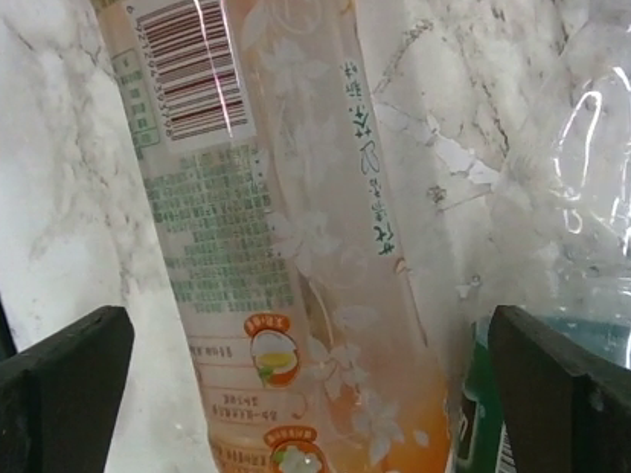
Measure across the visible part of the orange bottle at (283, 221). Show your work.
Physical size: about 5.4 cm
Edges: (162, 247), (387, 199)
Size in pixels = sqrt((387 - 162)^2 + (247 - 199)^2) = 230 px
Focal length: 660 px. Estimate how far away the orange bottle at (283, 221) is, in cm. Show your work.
Distance from the camera = focal length * physical size / size in pixels = 660 * 5.4 / 230 = 15.5 cm
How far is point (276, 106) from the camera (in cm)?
13.9
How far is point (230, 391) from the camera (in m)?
0.153
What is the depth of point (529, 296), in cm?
20.4
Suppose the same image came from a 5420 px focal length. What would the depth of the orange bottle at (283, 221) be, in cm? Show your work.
Distance from the camera = focal length * physical size / size in pixels = 5420 * 5.4 / 230 = 127.3 cm
